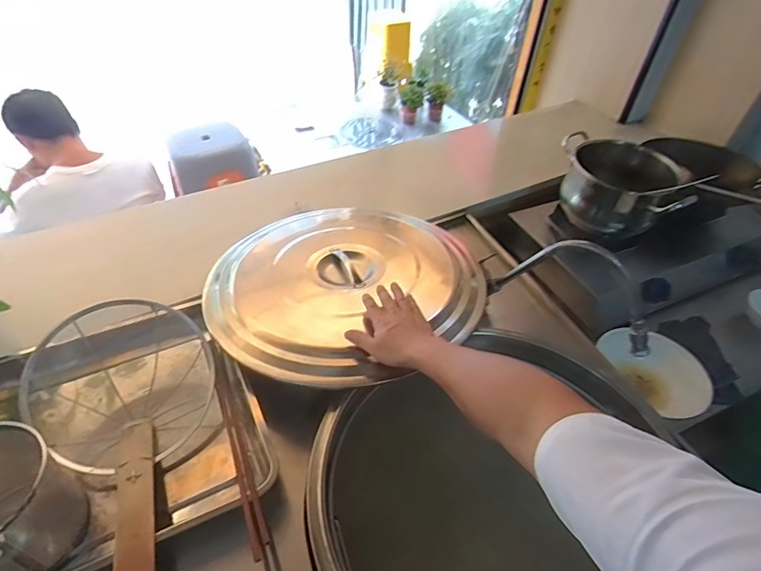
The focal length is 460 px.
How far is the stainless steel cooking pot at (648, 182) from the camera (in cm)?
112.6
